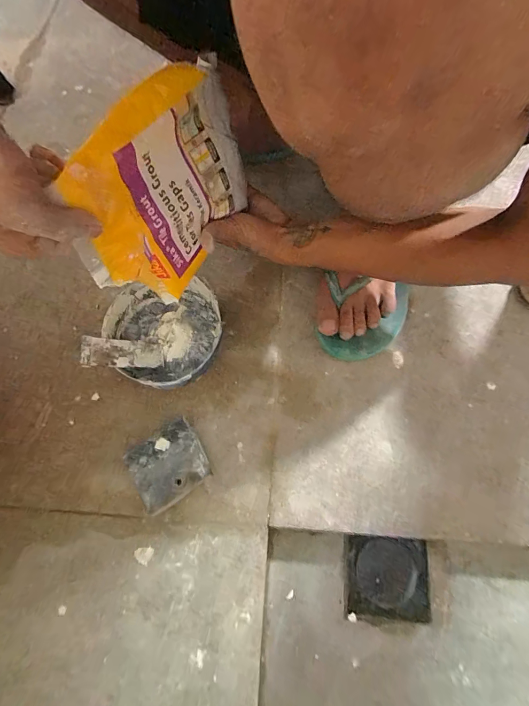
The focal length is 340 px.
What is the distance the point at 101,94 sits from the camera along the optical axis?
62.9 cm

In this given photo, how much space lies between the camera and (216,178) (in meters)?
0.345

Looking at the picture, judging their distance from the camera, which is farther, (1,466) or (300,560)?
(300,560)

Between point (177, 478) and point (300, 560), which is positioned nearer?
point (177, 478)

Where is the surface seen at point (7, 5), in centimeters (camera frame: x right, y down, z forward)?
(-53.8, -72.6, 71.4)

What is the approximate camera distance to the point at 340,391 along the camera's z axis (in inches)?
16.45

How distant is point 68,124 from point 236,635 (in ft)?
2.570

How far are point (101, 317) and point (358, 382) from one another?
34.8cm

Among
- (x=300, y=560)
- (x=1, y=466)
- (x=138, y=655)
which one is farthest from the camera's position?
(x=300, y=560)

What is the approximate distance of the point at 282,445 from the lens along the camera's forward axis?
397 millimetres

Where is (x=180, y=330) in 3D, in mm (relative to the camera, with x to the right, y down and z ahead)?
(-108, -29, 440)

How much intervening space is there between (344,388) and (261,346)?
0.118 m

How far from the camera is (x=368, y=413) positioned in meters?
0.407

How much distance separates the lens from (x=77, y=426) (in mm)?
408

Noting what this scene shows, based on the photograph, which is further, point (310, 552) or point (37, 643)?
point (310, 552)

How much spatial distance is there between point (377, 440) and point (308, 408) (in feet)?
0.284

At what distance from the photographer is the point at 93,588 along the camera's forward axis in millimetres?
350

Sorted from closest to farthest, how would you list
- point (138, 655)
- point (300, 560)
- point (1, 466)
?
point (138, 655) → point (1, 466) → point (300, 560)

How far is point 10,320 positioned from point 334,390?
0.437 m

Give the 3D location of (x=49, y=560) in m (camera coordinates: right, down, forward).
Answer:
(-0.225, 0.217, 0.358)

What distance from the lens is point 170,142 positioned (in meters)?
0.297

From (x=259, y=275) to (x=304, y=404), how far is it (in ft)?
0.617

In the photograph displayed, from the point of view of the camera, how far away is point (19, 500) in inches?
14.99
